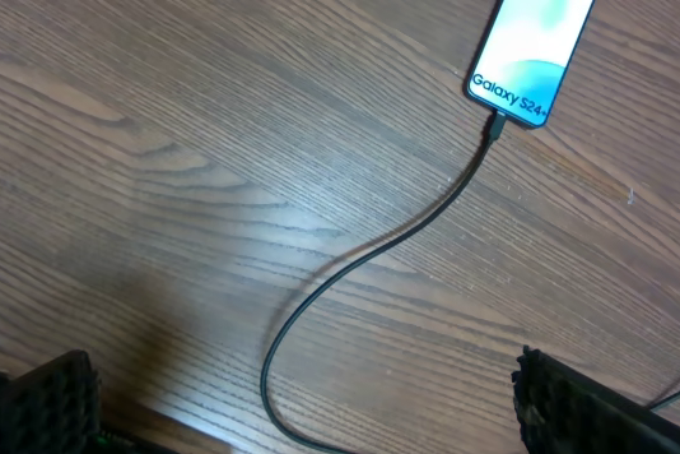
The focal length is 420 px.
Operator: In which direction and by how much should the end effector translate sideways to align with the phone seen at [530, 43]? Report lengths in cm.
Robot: right: 19.3
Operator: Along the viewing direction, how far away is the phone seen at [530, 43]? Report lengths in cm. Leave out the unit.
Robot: 33.6
